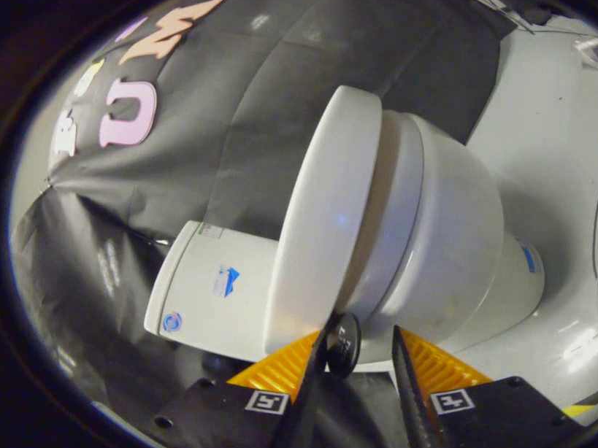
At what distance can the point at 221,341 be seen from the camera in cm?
39.5

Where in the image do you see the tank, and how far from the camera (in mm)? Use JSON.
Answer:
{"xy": [210, 289], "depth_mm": 470}

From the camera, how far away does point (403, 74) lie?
476mm

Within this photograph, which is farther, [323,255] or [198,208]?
[198,208]

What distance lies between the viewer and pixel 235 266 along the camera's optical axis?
529mm

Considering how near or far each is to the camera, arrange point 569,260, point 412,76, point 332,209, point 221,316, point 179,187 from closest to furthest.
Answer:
1. point 332,209
2. point 569,260
3. point 221,316
4. point 412,76
5. point 179,187

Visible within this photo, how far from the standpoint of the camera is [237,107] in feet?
1.910

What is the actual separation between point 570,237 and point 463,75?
0.592 m

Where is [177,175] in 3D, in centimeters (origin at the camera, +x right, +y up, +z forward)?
(-42.9, 19.0, 73.0)

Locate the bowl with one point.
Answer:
(459, 245)

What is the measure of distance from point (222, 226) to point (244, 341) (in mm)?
528

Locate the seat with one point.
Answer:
(401, 195)

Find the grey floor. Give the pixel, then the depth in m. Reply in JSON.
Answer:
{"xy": [550, 151], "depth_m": 0.248}

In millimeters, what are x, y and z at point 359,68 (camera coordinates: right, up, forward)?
(116, 468, 486)

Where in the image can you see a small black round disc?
(343,344)

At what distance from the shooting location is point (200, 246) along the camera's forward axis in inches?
21.34

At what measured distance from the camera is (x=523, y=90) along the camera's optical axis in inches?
12.70

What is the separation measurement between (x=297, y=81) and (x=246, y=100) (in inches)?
5.78

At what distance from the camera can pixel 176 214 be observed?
0.822 m

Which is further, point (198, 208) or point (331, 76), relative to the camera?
point (198, 208)

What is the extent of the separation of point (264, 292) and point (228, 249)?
149mm

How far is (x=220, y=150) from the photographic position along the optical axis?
0.671 meters
